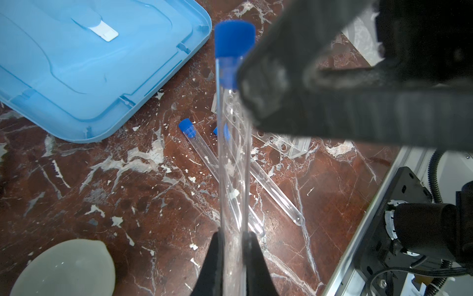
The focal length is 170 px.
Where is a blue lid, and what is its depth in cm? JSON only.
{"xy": [186, 125], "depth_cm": 20.2}
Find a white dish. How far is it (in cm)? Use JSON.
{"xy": [73, 269], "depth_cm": 13.8}
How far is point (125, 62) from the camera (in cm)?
20.8
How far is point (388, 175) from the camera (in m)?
0.289
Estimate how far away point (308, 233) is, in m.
0.220
